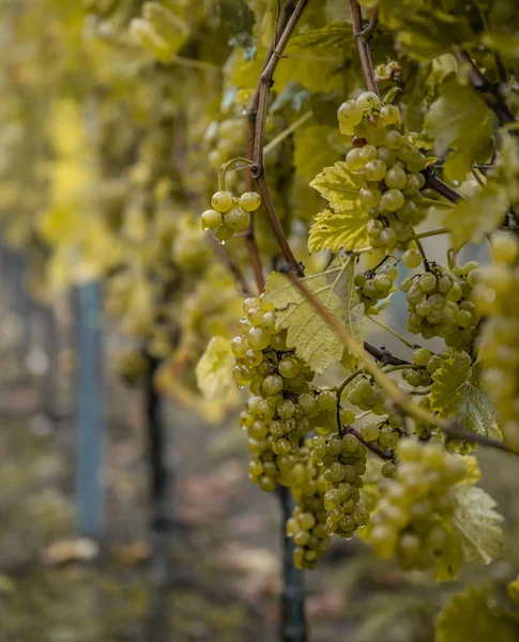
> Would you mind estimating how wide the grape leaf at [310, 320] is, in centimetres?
6.7 cm
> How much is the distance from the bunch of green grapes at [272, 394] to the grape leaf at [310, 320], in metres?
0.058 m
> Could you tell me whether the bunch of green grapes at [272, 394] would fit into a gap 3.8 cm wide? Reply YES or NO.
NO
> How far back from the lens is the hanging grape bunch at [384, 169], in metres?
0.635 m
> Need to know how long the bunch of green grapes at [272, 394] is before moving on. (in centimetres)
13.3 cm
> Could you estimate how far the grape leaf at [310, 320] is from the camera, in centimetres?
68.9 cm
